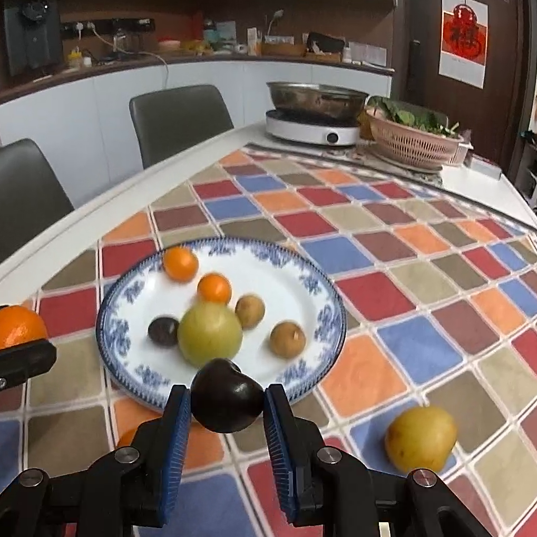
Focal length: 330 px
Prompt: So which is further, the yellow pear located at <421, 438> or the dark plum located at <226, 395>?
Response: yellow pear

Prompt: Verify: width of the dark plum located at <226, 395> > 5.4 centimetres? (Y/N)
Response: N.

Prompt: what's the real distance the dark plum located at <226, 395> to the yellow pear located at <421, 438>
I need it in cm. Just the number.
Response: 13.0

